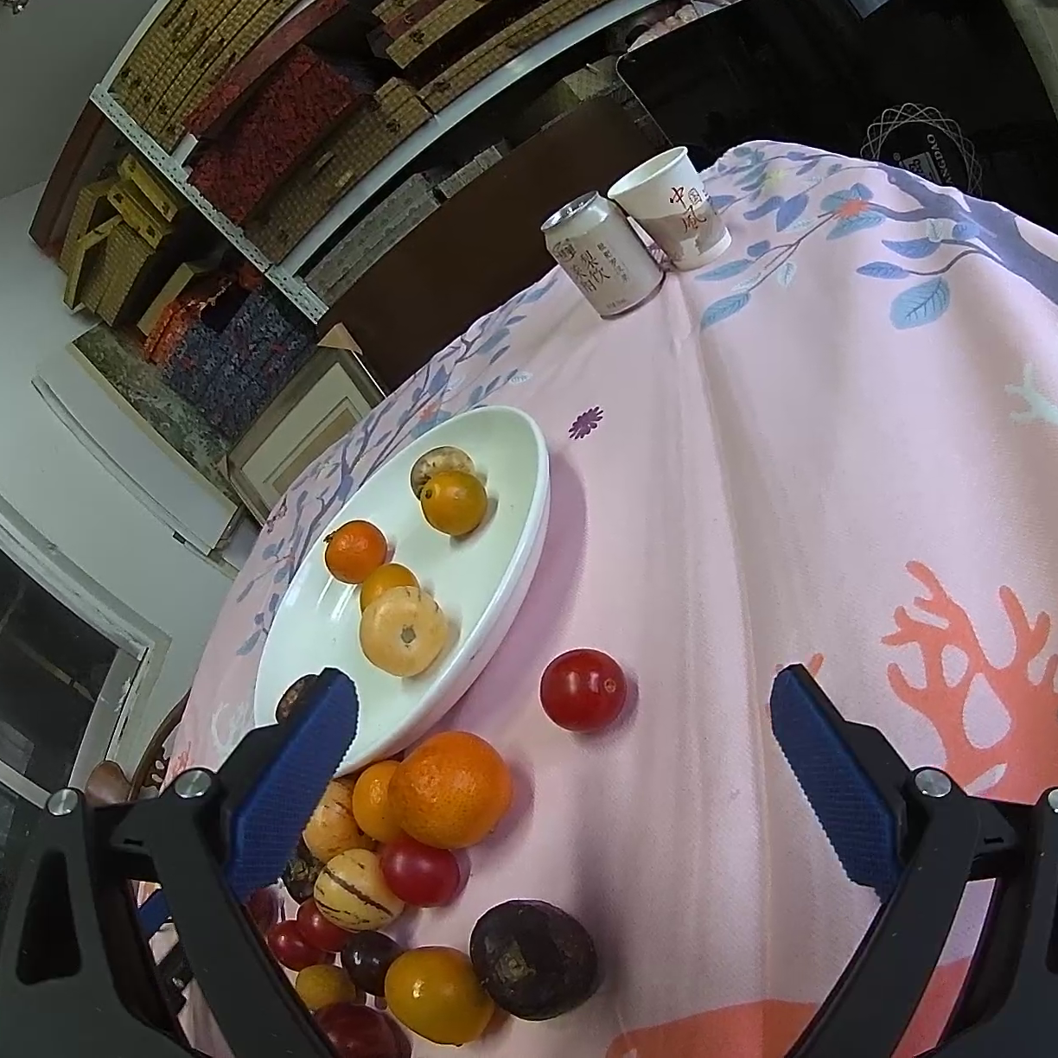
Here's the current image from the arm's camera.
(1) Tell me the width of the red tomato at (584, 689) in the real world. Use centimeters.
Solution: 3.0 centimetres
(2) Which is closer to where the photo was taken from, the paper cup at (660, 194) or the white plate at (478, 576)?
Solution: The white plate
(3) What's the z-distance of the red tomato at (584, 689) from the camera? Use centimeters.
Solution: 17.2 centimetres
